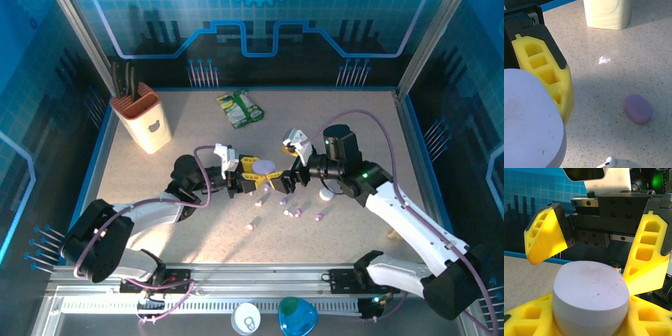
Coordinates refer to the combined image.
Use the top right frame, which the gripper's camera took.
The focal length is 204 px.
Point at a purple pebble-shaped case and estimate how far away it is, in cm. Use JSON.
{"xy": [638, 108], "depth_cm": 37.3}
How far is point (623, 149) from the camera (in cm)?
35.4
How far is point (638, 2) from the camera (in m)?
0.64
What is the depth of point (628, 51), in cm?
50.5
